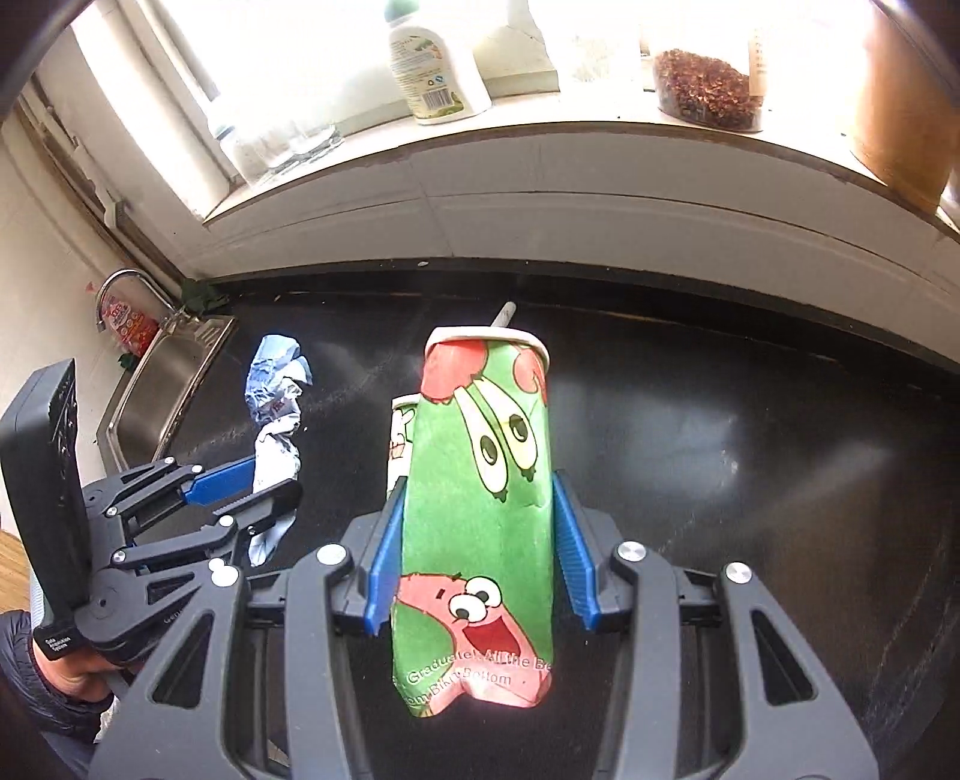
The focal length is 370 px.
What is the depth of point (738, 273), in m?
0.231
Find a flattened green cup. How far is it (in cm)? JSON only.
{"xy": [480, 498], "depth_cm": 10.1}
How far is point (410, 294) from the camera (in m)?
0.406
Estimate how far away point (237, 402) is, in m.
0.416
